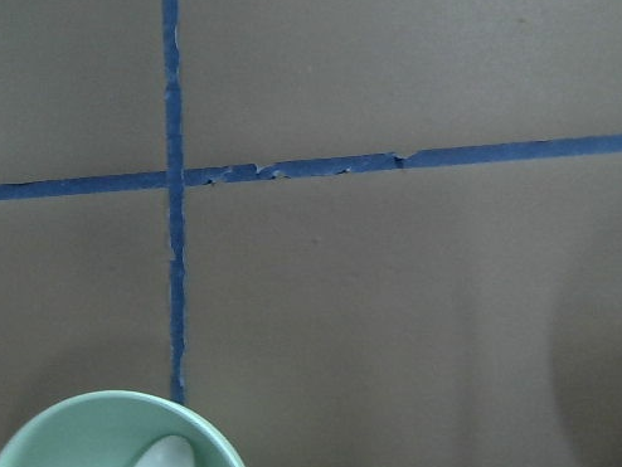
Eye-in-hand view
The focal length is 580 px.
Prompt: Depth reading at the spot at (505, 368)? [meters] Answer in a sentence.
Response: It's about 0.301 m away.

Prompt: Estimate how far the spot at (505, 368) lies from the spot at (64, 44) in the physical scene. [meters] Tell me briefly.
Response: Best guess: 0.320 m.

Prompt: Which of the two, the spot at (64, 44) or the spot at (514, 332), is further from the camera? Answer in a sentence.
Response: It would be the spot at (64, 44).

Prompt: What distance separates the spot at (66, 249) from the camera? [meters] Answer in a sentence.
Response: I'd say 0.341 m.

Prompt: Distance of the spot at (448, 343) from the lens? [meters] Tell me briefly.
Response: About 0.306 m.

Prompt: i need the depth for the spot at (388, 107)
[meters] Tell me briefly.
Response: About 0.331 m.

